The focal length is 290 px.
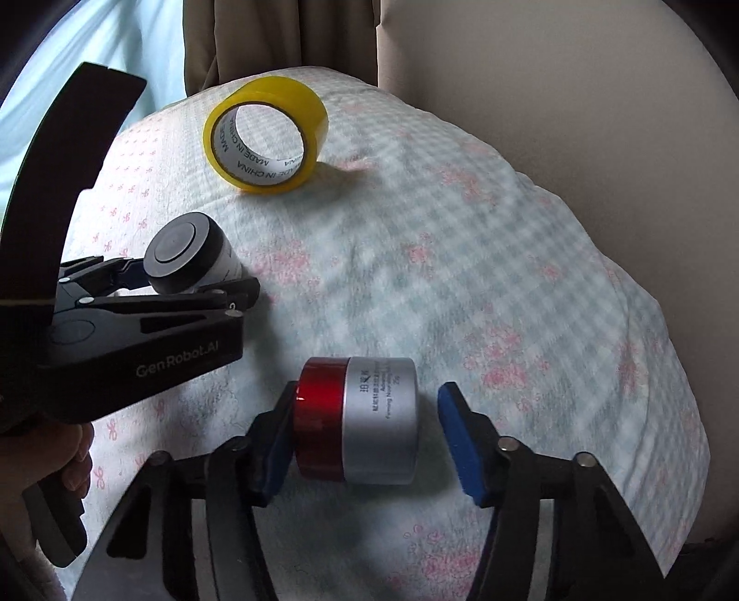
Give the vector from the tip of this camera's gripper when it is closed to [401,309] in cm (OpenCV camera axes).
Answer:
(1.6, -4.0, 2.7)

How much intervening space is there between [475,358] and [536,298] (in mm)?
65

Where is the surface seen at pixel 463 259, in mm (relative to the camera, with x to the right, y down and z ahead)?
(60, -37, 174)

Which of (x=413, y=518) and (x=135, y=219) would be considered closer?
(x=413, y=518)

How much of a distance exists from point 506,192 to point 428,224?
9.6cm

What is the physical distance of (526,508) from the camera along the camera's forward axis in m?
0.049

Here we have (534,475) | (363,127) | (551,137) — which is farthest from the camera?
(551,137)

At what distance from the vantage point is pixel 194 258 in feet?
0.395

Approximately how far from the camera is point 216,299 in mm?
109

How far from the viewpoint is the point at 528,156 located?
1.174 feet

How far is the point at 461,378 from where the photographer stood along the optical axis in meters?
0.137

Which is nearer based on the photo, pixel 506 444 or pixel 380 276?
pixel 506 444

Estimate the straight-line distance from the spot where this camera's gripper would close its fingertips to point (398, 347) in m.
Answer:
0.029

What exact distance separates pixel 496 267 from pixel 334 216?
11.6cm

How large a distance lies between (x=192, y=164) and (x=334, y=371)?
0.291 m

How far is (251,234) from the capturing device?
0.600 ft

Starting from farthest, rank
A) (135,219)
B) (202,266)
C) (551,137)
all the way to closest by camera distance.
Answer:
(551,137) → (135,219) → (202,266)

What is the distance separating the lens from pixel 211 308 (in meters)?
0.105

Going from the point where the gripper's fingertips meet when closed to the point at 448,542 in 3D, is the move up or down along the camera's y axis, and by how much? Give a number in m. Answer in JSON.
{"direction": "down", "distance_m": 0.067}

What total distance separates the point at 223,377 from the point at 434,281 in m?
0.133

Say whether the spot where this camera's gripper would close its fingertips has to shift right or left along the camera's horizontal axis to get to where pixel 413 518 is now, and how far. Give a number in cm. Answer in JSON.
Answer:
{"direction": "right", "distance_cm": 1.8}

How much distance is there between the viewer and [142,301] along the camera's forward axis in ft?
0.265

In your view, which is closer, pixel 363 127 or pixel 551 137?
pixel 363 127

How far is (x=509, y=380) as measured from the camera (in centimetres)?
13.5

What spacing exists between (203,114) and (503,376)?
20.26 inches

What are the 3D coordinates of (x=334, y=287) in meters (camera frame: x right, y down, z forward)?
(-0.021, -0.017, 0.163)

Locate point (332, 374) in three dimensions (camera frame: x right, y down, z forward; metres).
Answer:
(-0.014, 0.021, 0.101)
